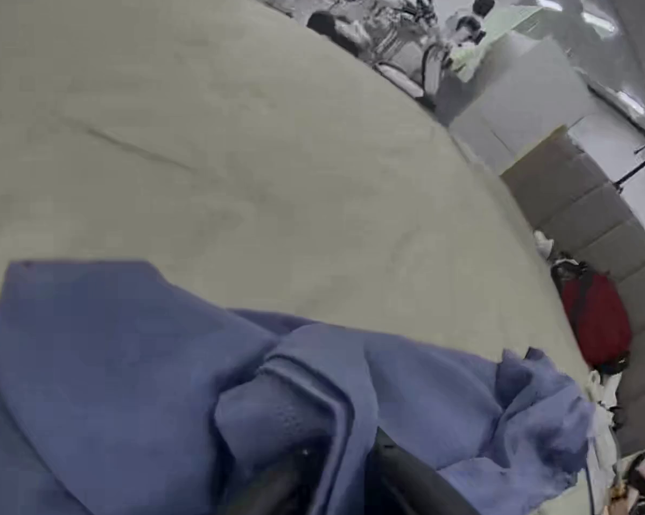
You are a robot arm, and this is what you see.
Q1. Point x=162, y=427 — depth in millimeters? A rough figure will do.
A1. Point x=162, y=427 sits about 80 mm away.

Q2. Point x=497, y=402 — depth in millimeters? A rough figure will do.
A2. Point x=497, y=402 sits about 153 mm away.

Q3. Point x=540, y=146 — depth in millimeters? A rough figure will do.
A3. Point x=540, y=146 sits about 954 mm away.

